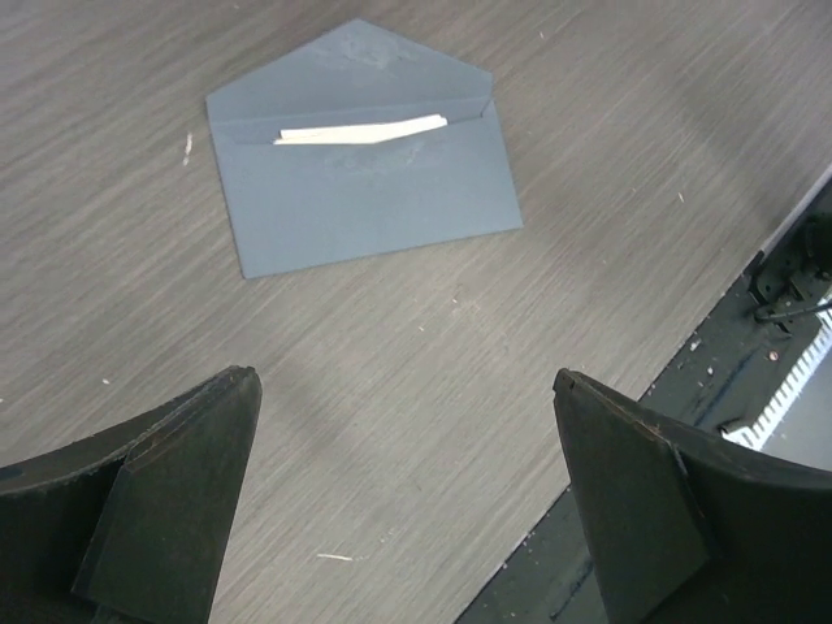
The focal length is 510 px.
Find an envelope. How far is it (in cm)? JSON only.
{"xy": [316, 204], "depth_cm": 36.4}
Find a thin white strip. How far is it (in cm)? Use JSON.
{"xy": [752, 436], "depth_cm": 46.9}
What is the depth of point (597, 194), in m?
0.442
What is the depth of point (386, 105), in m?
0.387
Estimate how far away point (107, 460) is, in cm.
7.8
